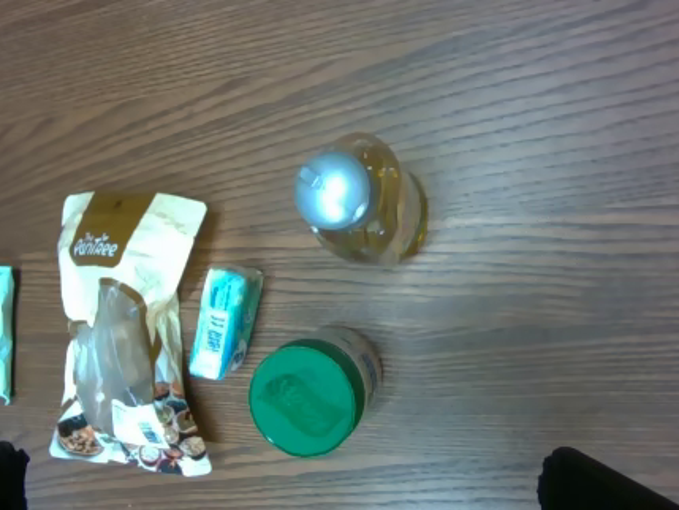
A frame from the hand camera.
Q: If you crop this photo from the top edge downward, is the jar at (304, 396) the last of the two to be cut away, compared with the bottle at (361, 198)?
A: yes
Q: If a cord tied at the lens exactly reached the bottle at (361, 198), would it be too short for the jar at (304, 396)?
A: yes
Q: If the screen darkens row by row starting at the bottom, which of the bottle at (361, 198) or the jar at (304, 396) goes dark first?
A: the jar
